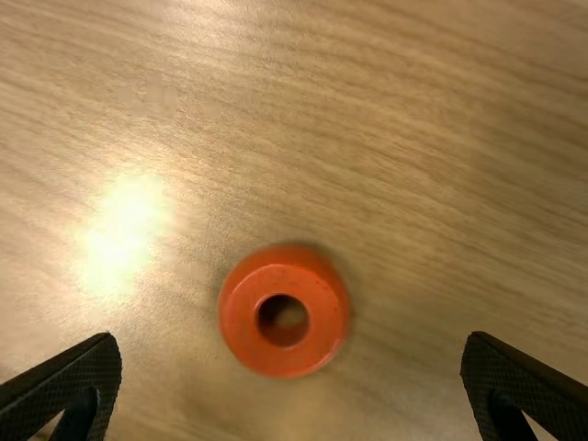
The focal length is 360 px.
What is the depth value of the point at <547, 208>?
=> Roughly 4.9 inches
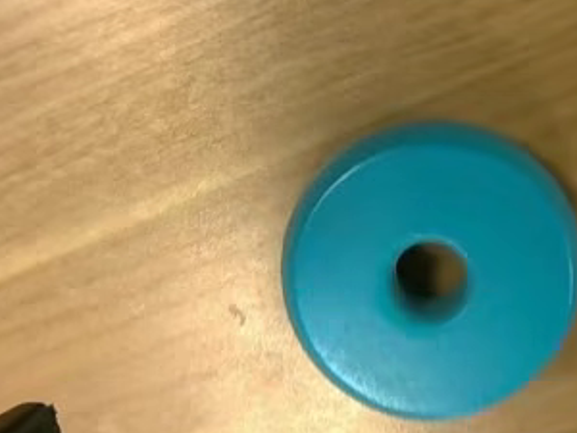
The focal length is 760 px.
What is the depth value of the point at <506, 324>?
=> Roughly 5.8 inches
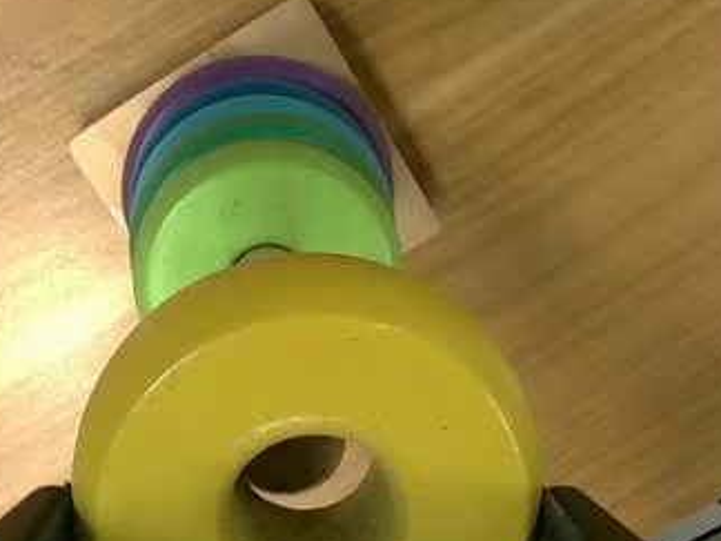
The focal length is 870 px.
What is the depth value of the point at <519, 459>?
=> Roughly 3.5 inches
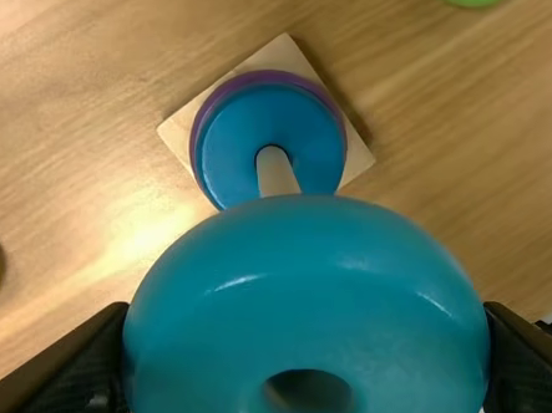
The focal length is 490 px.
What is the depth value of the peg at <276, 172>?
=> Roughly 7.2 inches
